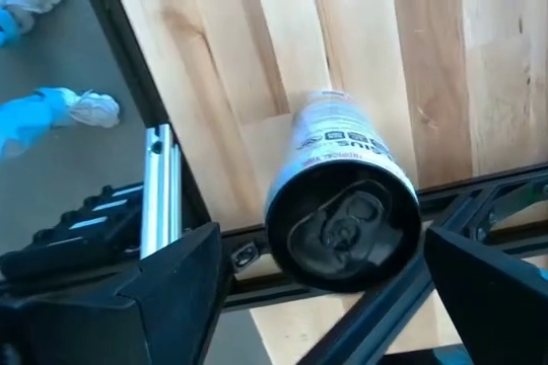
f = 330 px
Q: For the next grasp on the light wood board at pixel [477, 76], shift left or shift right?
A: Right
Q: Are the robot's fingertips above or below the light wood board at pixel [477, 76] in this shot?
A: Below
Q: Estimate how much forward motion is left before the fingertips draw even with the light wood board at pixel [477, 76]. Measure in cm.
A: About 15.3 cm
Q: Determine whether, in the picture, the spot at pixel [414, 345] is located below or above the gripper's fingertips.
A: Below
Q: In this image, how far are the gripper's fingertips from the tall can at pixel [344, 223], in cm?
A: About 0.8 cm
